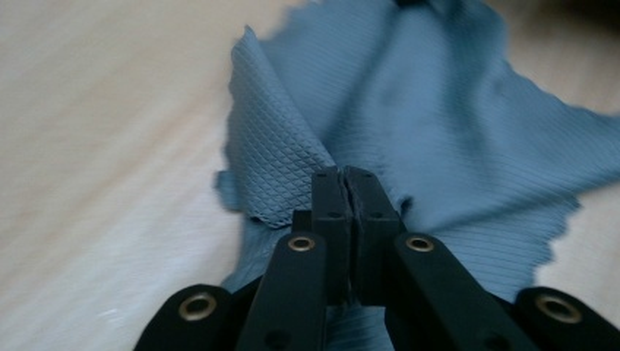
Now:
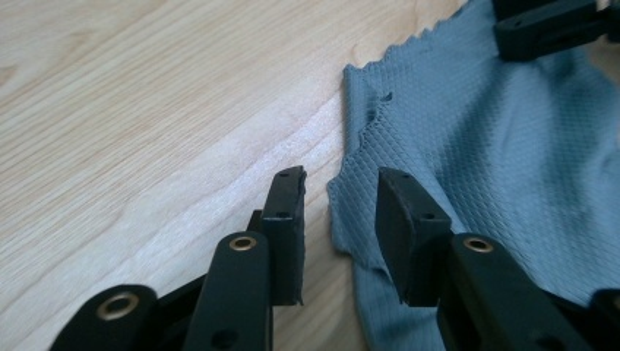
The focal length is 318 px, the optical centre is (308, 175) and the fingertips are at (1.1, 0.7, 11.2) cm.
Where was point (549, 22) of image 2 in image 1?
out of view
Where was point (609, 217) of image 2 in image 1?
[504, 134]
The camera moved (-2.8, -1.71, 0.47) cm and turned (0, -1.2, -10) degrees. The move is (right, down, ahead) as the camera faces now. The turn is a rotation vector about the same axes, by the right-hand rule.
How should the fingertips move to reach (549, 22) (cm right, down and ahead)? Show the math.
Match in image 1: out of view, so can't triangulate
Depth ≈ 14.5 cm
Right of the camera = (x − centre x) × depth / focal length = (549 − 308) × 14.5 / 318 = 11.0 cm
Down from the camera = (y − centre y) × depth / focal length = (22 − 175) × 14.5 / 318 = -7.0 cm
Offset = (right, down, depth) − fingertips = (11.0, -7.0, 14.5) − (1.1, 0.7, 11.2) = (9.9, -7.7, 3.3) cm
Between the fingers? no
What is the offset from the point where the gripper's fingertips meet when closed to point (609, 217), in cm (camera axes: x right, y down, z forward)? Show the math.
Match in image 1: (504, 134)
Lens distortion: small
Corrected for the turn = (504, 134) rotated by (0, 1.2, 10) degrees = (518, 169)
Disparity in x = 518 − 609 = -91 px
Pixels from centre = 518 − 308 = 210 px
Depth = (focal length × move right − pixels from centre × move ahead) / disparity = (318 × (-2.8) − 210 × 0.47) / (-91) = (-890.4 − 98.7) / (-91) = -989.1 / (-91) = 10.9 cm
Right of the camera = (x − centre x) × depth / focal length = (609 − 308) × 10.9 / 318 = 10.3 cm
Down from the camera = (y − centre y) × depth / focal length = (217 − 175) × 10.9 / 318 = 1.4 cm
Offset = (right, down, depth) − fingertips = (10.3, 1.4, 10.9) − (1.1, 0.7, 11.2) = (9.2, 0.7, -0.3) cm
Between the fingers? no
